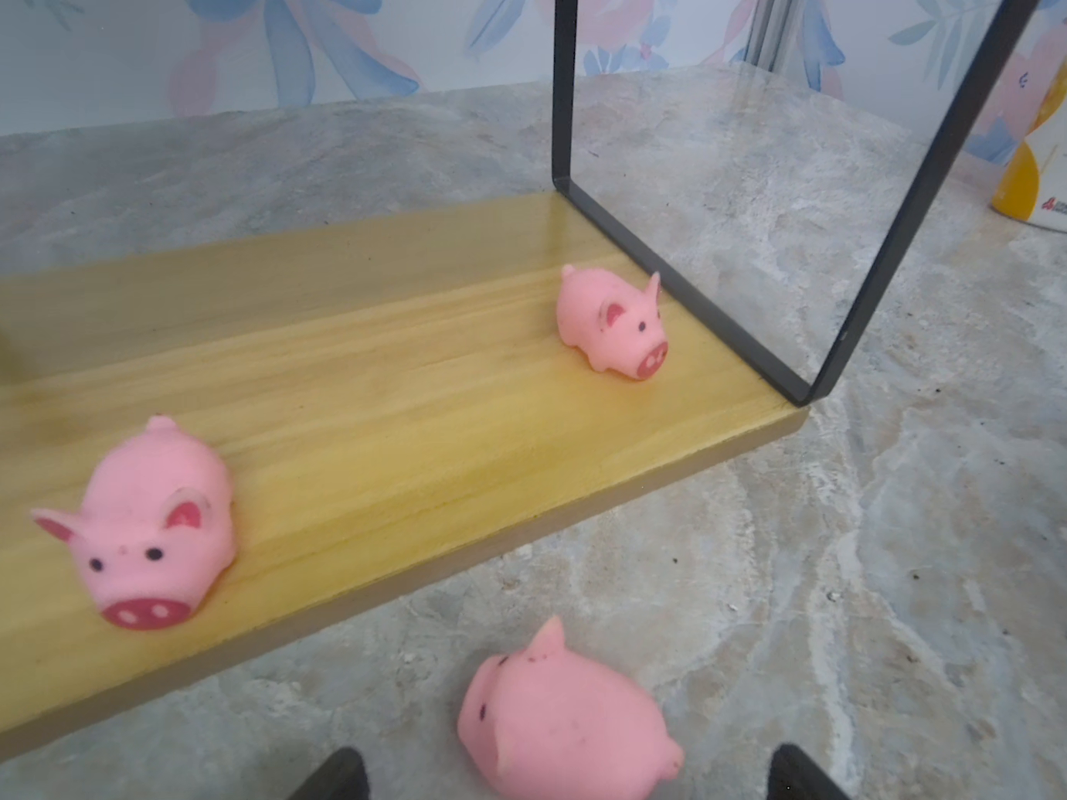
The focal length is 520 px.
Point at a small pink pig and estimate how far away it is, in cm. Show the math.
Position in the image: (149, 536)
Edge pixels: (101, 460), (205, 593)
Size in pixels = sqrt((205 - 101)**2 + (593 - 460)**2) = 169 px
Actual size ~ 4.0 cm
Depth = focal length * actual size / size in pixels = 520 * 4.0 / 169 = 12.3 cm
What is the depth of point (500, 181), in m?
0.34
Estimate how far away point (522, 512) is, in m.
0.16
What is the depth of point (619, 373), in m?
0.20
